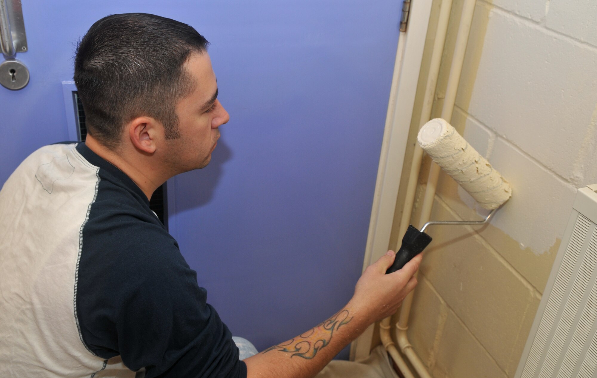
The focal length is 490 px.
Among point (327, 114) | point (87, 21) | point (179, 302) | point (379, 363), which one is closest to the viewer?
point (179, 302)

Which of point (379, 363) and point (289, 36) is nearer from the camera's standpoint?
point (289, 36)

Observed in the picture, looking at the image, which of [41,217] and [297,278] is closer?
[41,217]

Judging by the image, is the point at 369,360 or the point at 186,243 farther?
the point at 369,360

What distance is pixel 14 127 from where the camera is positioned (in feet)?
3.59

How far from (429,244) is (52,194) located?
1005mm

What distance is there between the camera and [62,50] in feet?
3.44

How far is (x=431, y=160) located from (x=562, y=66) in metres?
0.49

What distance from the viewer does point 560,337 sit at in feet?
2.43

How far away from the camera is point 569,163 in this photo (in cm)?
92

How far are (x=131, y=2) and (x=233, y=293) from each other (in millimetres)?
843

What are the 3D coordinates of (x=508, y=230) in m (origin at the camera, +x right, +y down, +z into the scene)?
(0.47, 0.09, 1.10)

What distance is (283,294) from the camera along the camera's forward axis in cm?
152

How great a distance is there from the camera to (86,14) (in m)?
1.04

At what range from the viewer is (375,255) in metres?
1.53

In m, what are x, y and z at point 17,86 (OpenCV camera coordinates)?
(-0.60, -0.22, 1.05)

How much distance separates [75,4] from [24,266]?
551mm

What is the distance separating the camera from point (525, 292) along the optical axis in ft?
3.49

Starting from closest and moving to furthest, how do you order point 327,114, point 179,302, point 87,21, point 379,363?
point 179,302, point 87,21, point 327,114, point 379,363

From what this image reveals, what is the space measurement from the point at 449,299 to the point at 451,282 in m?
0.06

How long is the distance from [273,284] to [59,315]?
751 millimetres

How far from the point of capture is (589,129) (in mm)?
865

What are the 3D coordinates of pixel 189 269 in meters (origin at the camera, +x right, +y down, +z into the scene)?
(-0.19, 0.14, 0.85)
